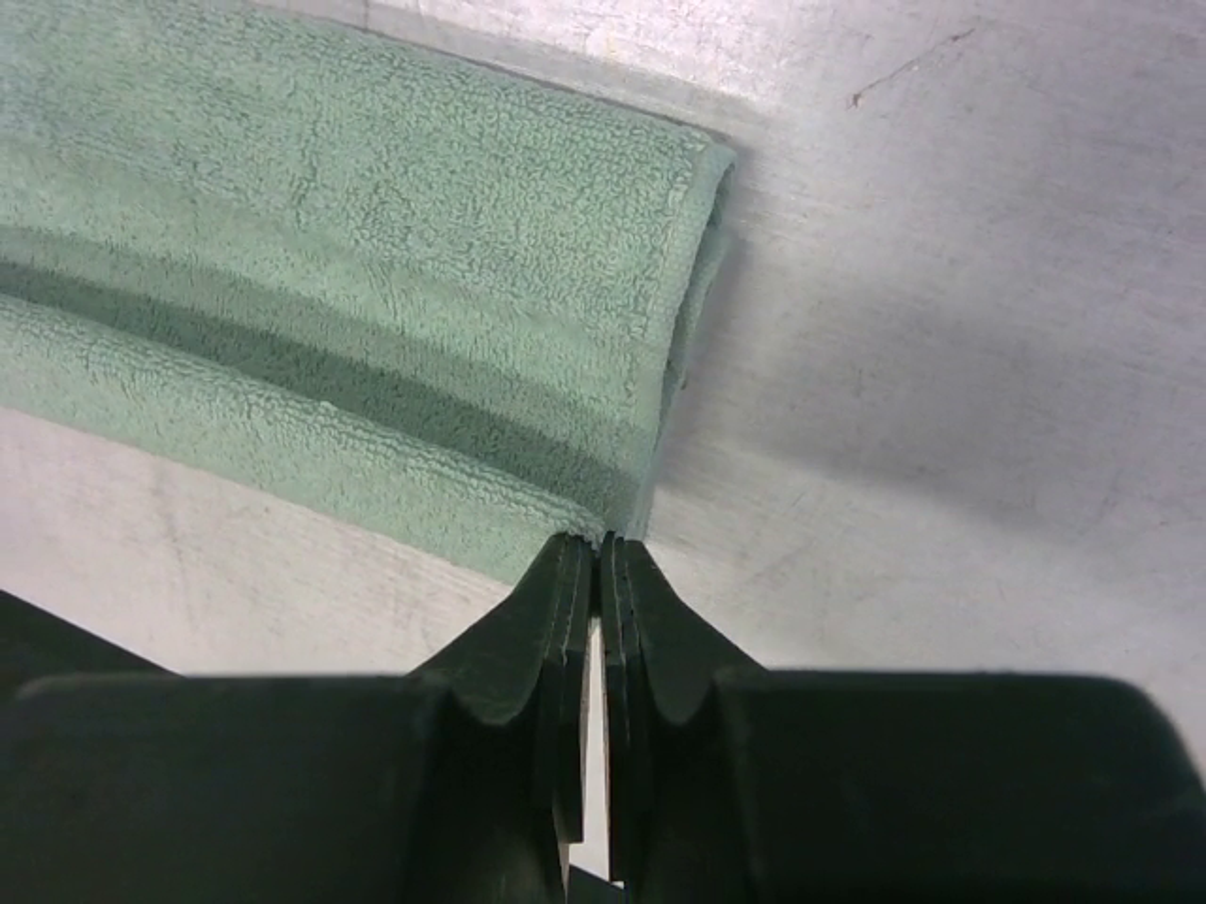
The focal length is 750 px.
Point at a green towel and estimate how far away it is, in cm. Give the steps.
Pixel: (358, 274)
Edge pixels: (256, 487), (387, 40)
Span in pixels = √((387 - 256)² + (487 - 40)²) = 466 px
Physical span ≈ 10.4 cm
Depth = focal length × physical span / span in pixels = 750 × 10.4 / 466 = 16.7 cm
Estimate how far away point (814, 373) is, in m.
0.164
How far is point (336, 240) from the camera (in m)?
0.177
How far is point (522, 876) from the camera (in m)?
0.062
